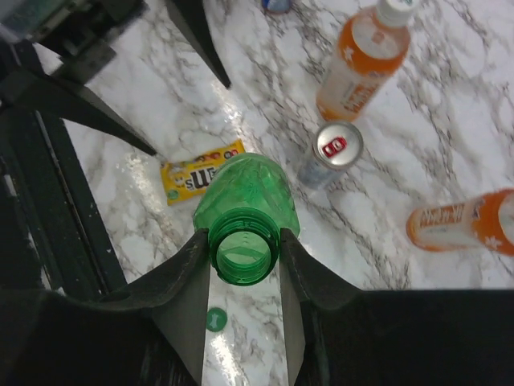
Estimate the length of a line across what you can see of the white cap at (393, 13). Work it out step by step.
Real size: about 2.7 cm
Opposite edges: (377, 13), (413, 13)
Size in pixels = 413 - 377 = 36 px
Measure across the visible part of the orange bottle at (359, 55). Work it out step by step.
Real size: about 6.3 cm
Opposite edges: (336, 46), (397, 69)
Size in pixels = sqrt((397 - 336)^2 + (69 - 46)^2) = 65 px
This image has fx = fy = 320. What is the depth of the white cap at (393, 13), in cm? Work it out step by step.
Distance from the camera = focal length * real size / size in pixels = 320 * 2.7 / 36 = 24.0 cm
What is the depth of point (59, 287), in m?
0.434
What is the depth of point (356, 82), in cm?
33.3
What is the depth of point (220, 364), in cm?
41.6
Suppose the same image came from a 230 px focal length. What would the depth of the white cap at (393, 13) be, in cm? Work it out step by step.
Distance from the camera = focal length * real size / size in pixels = 230 * 2.7 / 36 = 17.2 cm
